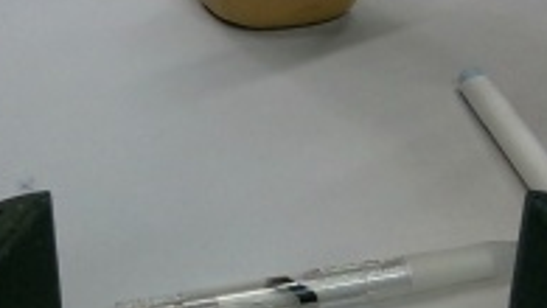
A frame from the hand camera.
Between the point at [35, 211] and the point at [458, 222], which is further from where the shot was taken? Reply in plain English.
Of the point at [458, 222] and the point at [35, 211], the one with the larger depth is the point at [458, 222].
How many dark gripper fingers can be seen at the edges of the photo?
Two
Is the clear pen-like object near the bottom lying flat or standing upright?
Lying flat
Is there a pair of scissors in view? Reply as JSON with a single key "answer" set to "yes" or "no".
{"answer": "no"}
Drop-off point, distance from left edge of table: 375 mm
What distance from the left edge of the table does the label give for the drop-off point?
375 mm
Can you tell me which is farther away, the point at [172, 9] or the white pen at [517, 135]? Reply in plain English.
Of the point at [172, 9] and the white pen at [517, 135], the more remote from the camera is the point at [172, 9].
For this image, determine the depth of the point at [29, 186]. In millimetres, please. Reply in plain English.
The distance between the lens and the point at [29, 186] is 193 millimetres.
